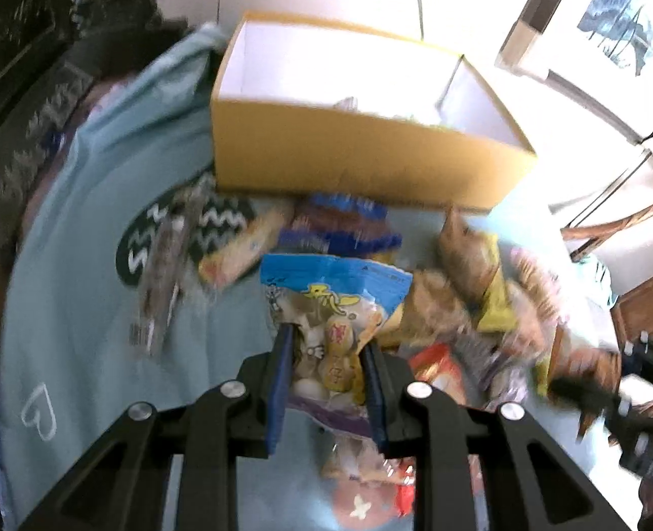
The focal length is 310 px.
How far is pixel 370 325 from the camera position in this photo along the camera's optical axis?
0.357 ft

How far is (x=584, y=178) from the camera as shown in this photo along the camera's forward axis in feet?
2.324

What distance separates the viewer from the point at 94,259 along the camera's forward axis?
0.778 ft

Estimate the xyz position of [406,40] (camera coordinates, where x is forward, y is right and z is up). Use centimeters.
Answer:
(33.6, 11.2, 30.7)

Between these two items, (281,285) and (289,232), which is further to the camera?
(289,232)

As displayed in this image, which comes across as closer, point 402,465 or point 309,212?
point 402,465

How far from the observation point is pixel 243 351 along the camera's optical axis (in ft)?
0.771

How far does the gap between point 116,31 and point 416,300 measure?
474 millimetres

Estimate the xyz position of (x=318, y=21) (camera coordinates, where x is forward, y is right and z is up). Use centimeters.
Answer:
(30.9, -1.0, 31.1)

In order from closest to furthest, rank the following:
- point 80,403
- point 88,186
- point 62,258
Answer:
1. point 80,403
2. point 62,258
3. point 88,186

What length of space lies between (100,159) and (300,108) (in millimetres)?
261

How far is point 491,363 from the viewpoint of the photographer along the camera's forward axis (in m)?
0.255

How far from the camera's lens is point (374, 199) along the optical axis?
0.313 m

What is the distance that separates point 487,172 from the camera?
277 millimetres

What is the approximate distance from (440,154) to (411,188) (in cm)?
5.2

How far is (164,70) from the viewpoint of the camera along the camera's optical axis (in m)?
0.268

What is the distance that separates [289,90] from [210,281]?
0.305 meters

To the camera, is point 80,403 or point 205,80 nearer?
point 80,403

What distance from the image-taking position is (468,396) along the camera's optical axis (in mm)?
251

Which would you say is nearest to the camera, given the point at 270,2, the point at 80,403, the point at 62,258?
the point at 80,403

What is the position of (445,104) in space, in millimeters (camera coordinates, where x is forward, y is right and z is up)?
(425, 192, 256)

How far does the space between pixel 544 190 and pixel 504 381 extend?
2.665 ft

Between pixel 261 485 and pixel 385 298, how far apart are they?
185 mm
